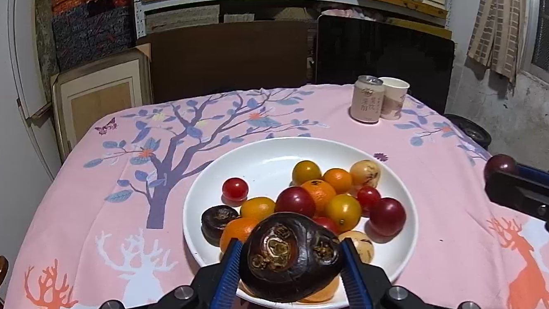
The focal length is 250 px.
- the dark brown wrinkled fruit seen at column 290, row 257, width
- 0.041 m
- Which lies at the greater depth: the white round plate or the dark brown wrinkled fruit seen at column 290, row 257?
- The white round plate
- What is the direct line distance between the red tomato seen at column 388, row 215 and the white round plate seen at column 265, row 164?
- 0.181 m
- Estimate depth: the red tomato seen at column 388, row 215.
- 0.245 m
